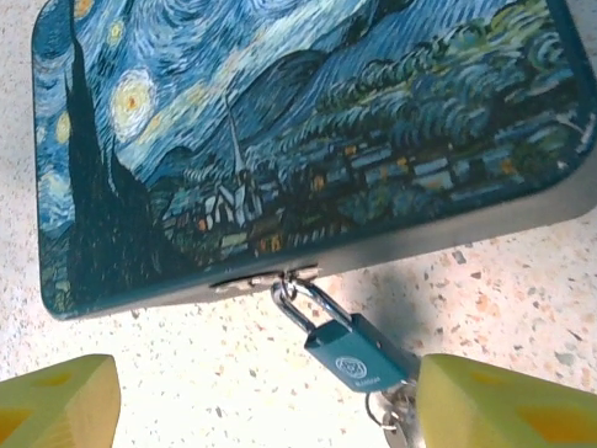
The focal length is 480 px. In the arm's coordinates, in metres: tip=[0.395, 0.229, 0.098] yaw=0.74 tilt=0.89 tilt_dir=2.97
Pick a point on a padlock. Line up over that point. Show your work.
Padlock: pixel (357, 356)
Where the gripper would land: (401, 348)
Error right in the image ~ -0.011 m
Error up in the image ~ -0.002 m
Image right, in the arm's axes = (cos(yaw), sin(yaw)) = (cos(0.74), sin(0.74)) = (0.738, 0.674)
Image up, in the arm's axes = (-sin(yaw), cos(yaw)) = (-0.674, 0.738)
Move = error right * image right + error up * image up = -0.011 * (0.738, 0.674) + (-0.002) * (-0.674, 0.738) = (-0.007, -0.009) m
New position = tip + move = (0.395, 0.229) + (-0.007, -0.009) = (0.388, 0.220) m
Distance to move = sqrt((-0.007)**2 + (-0.009)**2) = 0.011 m
Already lined up (within 0.02 m)? 0.011 < 0.02, so yes
